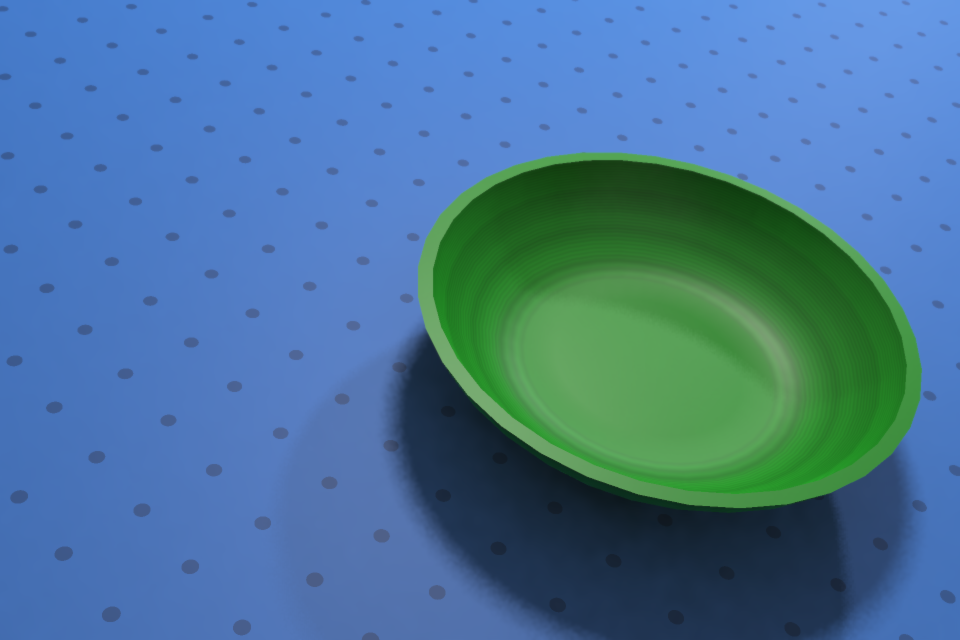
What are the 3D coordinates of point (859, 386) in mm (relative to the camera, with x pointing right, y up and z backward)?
(77, -14, -238)

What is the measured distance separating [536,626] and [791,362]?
0.288 feet

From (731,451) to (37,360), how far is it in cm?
13.7

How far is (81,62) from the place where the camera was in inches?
11.95

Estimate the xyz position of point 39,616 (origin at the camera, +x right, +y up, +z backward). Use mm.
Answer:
(-71, -48, -189)

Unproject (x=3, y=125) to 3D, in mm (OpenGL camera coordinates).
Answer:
(-114, 46, -280)

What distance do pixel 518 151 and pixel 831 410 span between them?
0.358ft

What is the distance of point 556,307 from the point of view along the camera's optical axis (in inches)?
10.04

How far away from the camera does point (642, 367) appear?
245 millimetres

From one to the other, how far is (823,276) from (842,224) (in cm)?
4.8

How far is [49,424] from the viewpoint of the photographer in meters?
0.217

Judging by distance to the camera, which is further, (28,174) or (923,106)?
(923,106)

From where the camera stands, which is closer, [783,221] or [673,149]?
[783,221]

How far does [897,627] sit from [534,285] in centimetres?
10.1

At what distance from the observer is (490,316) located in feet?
0.805

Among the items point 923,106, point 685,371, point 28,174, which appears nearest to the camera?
point 685,371

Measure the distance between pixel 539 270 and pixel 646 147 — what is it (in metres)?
0.071

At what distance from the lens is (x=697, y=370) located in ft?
0.810

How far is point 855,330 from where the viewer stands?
248 millimetres

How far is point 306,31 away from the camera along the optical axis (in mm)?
331

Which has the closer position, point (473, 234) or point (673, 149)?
point (473, 234)

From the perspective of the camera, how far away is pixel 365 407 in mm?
231

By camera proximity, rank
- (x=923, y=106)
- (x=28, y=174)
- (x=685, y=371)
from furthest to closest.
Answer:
(x=923, y=106) > (x=28, y=174) > (x=685, y=371)
